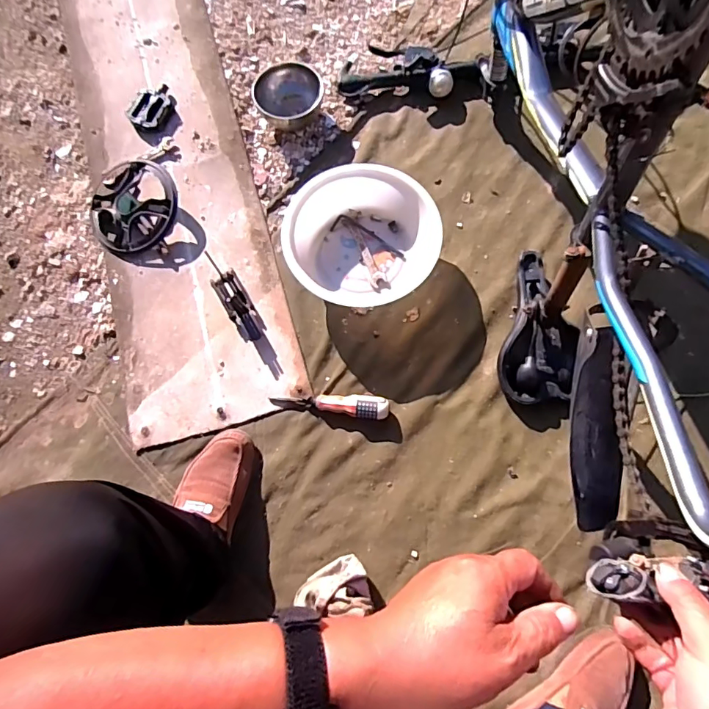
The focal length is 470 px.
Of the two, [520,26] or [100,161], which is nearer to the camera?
[520,26]

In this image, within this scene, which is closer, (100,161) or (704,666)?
(704,666)

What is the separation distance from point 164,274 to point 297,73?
436 mm

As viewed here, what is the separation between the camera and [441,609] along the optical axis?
27.0 centimetres

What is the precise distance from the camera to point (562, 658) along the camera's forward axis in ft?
2.099

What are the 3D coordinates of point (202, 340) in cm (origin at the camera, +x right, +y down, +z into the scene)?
(-25.9, -2.4, 79.7)

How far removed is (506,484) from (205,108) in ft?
2.825

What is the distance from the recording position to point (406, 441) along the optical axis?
0.747 metres

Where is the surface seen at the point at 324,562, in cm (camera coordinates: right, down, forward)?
(-4.5, 31.5, 70.8)

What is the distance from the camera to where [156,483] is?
748 mm

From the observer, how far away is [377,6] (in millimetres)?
947

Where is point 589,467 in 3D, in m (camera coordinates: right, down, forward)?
(0.311, 0.150, 0.618)

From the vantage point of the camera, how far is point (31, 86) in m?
0.906

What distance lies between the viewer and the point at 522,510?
0.715 m

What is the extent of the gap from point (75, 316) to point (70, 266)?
9.4 cm

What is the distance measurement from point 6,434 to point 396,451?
26.32 inches

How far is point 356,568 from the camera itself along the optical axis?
2.217 ft

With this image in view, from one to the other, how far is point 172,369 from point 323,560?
1.297 feet

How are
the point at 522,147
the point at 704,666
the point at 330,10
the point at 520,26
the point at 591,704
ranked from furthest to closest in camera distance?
the point at 330,10 > the point at 522,147 > the point at 520,26 > the point at 591,704 > the point at 704,666

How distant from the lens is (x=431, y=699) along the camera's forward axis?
249 millimetres

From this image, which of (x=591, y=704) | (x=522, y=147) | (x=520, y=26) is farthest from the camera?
(x=522, y=147)

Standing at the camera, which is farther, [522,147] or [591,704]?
[522,147]

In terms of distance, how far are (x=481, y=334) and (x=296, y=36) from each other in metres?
0.702
